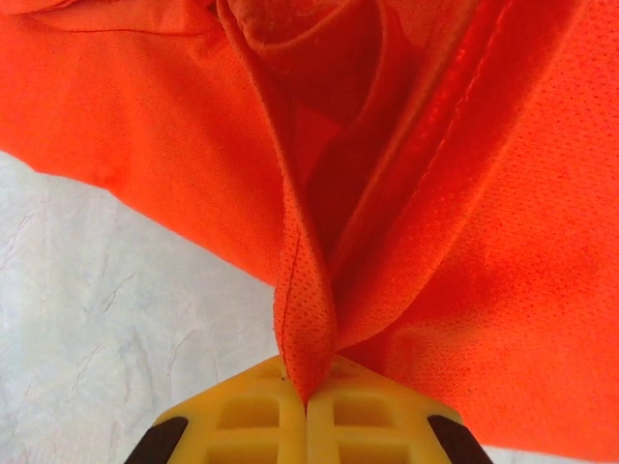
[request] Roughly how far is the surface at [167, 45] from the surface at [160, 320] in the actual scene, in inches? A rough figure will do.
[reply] Best guess: 6 in.
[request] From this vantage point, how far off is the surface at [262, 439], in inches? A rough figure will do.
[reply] The surface at [262, 439] sits about 2 in away.
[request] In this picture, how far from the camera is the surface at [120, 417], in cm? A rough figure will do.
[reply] Depth: 29 cm.
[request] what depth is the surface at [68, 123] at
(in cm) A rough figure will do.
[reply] 21 cm, roughly.
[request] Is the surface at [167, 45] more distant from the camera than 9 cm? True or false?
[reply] true
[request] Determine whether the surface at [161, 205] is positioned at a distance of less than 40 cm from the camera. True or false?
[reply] true
